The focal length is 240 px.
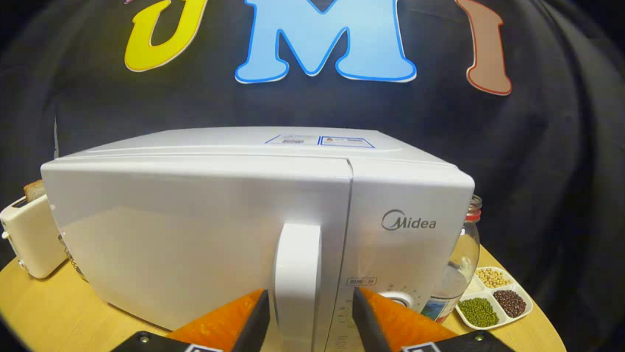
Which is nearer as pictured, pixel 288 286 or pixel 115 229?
pixel 288 286

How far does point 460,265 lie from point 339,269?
111 millimetres

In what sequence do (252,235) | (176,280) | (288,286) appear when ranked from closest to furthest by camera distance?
(288,286)
(252,235)
(176,280)

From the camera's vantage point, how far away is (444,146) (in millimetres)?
428

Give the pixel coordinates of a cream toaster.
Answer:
(31,236)

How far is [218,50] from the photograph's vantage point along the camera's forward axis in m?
0.435

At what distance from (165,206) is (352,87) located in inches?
16.04

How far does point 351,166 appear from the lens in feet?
0.370

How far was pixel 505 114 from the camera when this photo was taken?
1.244ft

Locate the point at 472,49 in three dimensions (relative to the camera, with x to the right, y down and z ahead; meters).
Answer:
(0.331, -0.317, 0.353)

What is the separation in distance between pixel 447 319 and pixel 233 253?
31.5cm

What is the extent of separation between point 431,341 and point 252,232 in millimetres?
105

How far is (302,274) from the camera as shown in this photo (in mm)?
98

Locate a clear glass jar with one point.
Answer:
(461,258)

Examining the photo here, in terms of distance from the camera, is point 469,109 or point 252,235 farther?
point 469,109

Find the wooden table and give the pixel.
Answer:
(56, 313)

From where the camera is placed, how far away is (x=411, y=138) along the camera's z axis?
43.5 centimetres

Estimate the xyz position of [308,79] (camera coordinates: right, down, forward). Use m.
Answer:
(-0.008, -0.216, 0.434)

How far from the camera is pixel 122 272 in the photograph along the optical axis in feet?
0.484

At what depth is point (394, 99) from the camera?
0.420 metres

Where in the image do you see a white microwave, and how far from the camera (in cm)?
[189, 232], 12.1 cm
